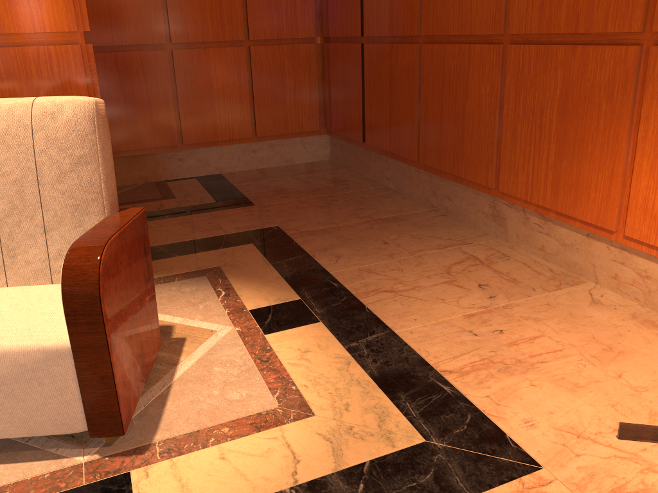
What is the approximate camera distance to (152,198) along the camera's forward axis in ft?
13.9

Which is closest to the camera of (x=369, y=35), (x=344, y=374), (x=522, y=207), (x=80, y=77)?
(x=344, y=374)

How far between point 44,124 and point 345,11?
3.12 m

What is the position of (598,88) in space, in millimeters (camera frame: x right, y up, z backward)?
(1120, 561, -2365)

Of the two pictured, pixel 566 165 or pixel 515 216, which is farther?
pixel 515 216

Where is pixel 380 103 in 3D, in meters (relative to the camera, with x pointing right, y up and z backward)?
(0.37, 0.88, -4.14)

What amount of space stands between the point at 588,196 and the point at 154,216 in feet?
8.77

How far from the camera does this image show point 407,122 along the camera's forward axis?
3832mm

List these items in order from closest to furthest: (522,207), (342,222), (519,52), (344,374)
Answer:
(344,374) → (519,52) → (522,207) → (342,222)

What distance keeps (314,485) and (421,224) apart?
2164mm

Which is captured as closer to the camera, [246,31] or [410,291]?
[410,291]

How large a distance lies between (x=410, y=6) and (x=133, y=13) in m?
2.12

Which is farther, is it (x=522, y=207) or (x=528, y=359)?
(x=522, y=207)

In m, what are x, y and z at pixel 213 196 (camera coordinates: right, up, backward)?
(-0.86, 0.20, -4.24)

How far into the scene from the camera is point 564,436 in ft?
5.42

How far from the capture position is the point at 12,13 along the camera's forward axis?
217 centimetres

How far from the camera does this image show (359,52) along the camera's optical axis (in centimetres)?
431

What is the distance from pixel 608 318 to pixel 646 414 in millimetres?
620

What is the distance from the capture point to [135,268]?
1.85 metres

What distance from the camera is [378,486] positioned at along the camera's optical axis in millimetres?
1494

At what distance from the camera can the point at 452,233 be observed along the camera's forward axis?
3307mm

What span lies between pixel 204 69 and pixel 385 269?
104 inches

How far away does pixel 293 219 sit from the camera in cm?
366
